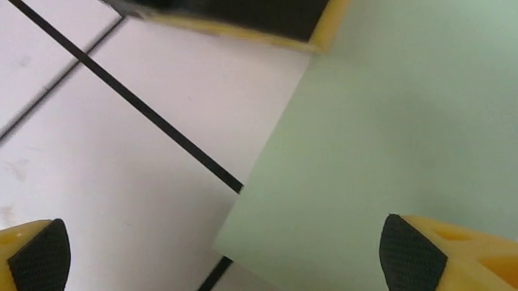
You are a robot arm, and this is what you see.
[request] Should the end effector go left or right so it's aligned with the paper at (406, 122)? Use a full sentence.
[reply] Relative to the end effector, the paper at (406, 122) falls on the right.
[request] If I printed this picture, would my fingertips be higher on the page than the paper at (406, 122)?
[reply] No.
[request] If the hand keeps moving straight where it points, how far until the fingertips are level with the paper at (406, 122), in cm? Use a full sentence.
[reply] Measured along the approach axis, the fingertips are short of the paper at (406, 122) by 6.5 centimeters.
